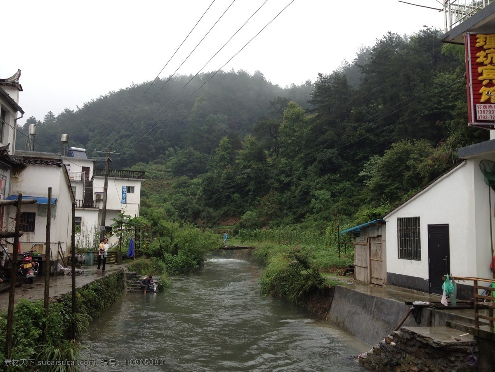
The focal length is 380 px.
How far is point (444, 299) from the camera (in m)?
8.938
